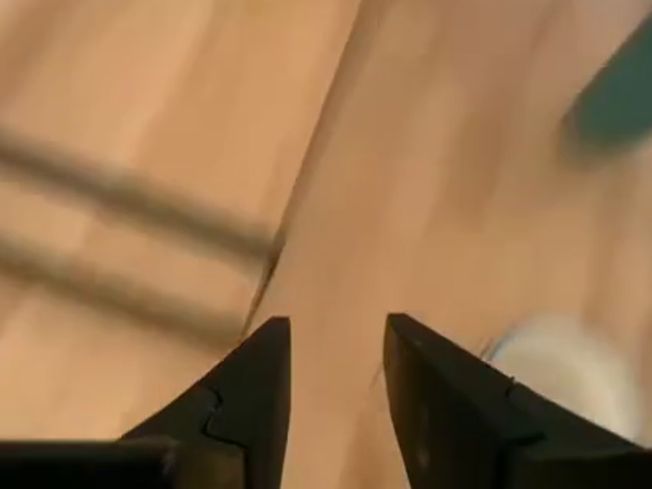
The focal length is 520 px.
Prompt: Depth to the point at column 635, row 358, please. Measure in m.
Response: 0.420m from the camera.

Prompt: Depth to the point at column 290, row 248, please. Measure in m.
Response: 0.375m from the camera.

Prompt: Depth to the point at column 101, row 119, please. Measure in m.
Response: 0.323m from the camera.

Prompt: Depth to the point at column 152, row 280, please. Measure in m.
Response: 0.300m from the camera.

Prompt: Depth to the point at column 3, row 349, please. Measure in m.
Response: 0.303m from the camera.

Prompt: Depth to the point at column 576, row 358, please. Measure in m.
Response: 0.407m from the camera.

